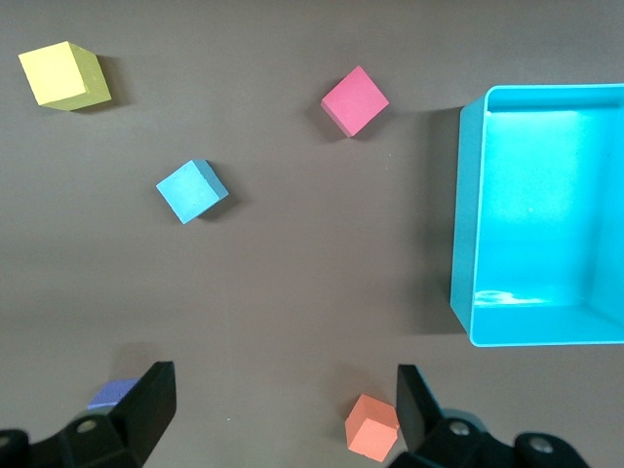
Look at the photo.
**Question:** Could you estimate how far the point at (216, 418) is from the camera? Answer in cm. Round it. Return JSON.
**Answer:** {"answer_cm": 62}

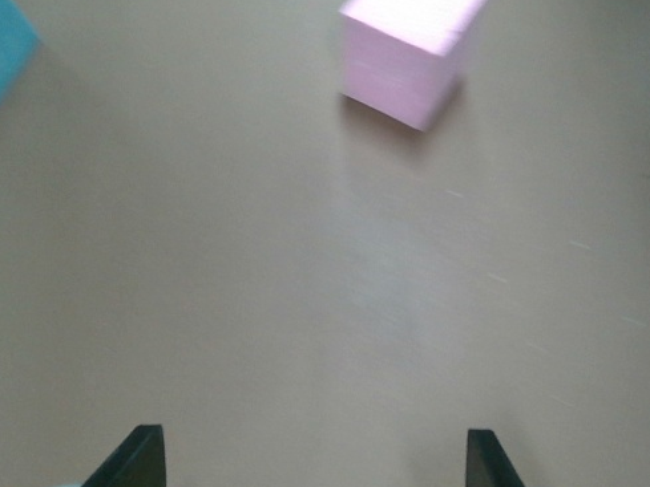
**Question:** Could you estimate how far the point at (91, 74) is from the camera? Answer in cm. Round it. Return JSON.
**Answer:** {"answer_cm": 35}

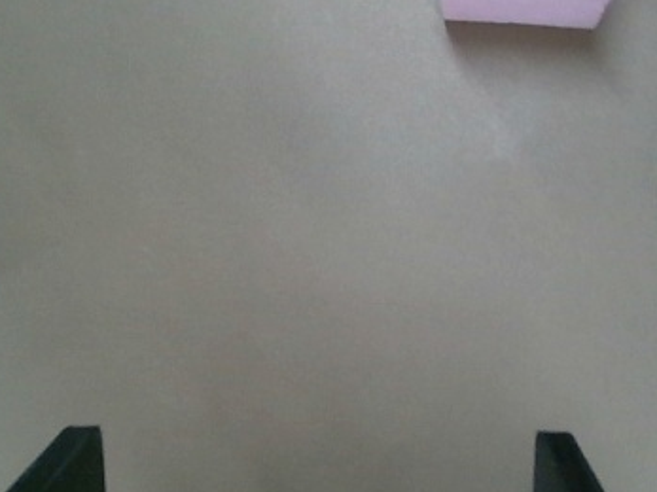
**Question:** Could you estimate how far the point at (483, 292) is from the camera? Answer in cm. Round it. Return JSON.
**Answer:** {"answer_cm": 28}

